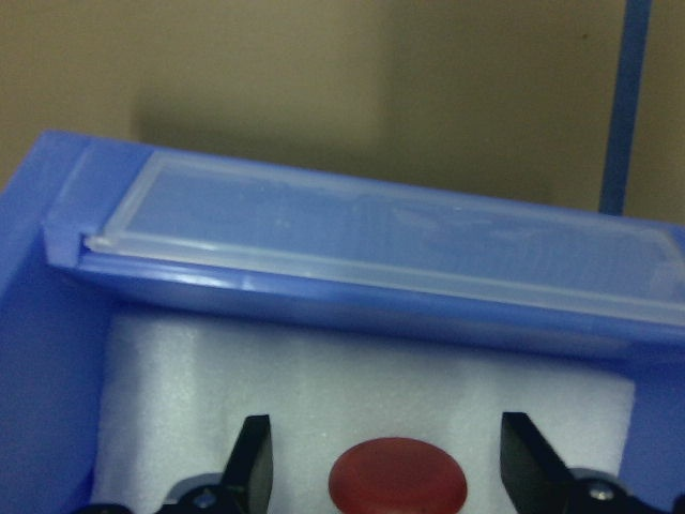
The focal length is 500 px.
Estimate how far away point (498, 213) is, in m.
0.137
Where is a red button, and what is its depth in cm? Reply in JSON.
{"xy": [389, 475], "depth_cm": 13.6}
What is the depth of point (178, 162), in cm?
12.9
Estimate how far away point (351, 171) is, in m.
0.183
